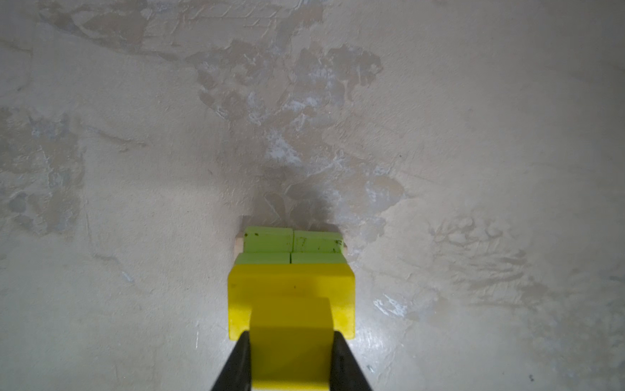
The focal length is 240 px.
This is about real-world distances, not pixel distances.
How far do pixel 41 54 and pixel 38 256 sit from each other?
13.2 centimetres

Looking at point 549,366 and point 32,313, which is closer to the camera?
point 32,313

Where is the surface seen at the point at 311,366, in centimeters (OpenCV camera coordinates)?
(-0.1, 5.8, 8.9)

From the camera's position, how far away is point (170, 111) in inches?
6.14

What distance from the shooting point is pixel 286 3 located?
0.158 meters

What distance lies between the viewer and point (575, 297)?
199 mm

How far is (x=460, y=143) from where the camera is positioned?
0.179m

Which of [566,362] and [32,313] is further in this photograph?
[566,362]

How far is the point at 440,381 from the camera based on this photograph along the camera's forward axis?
194 millimetres

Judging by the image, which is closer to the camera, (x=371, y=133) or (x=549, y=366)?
(x=371, y=133)

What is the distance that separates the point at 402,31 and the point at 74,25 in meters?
0.225

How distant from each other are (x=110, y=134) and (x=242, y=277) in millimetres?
138

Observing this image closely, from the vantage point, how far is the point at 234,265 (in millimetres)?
121

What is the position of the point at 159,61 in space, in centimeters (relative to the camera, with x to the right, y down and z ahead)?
(-10.5, -8.6, 15.2)

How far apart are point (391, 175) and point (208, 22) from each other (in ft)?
0.526

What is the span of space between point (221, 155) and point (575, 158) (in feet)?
0.832

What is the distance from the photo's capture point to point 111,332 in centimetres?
16.5

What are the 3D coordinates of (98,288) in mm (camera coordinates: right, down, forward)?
(-154, 63, 162)

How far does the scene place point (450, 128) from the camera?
0.178 metres

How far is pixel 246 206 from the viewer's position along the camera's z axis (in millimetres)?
167
